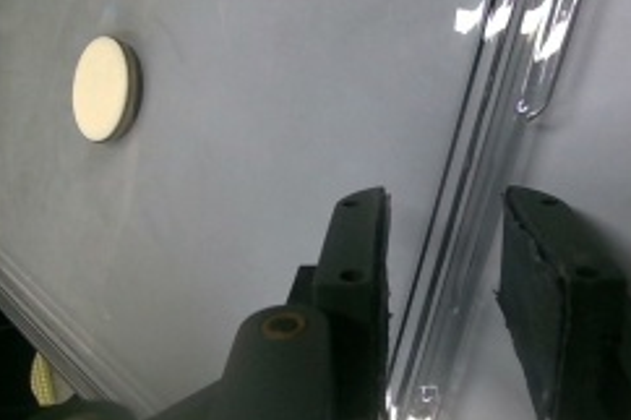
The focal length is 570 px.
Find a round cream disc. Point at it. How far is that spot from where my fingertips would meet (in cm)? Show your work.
Where the fingertips would meet: pixel (442, 232), depth ≈ 11.2 cm
Round cream disc: pixel (105, 79), depth ≈ 18.6 cm
Ahead = object depth - fingertip depth = 18.6 - 11.2 = 7.4 cm
Right of the fingertips ≈ -10.5 cm
Down from the fingertips ≈ -4.6 cm
Straight-line distance = √(ahead² + right² + down²) = √(7.4² + (-10.5)² + (-4.6)²) = 13.6 cm
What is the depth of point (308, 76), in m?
0.138
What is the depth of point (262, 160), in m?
0.149
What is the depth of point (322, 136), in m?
0.136
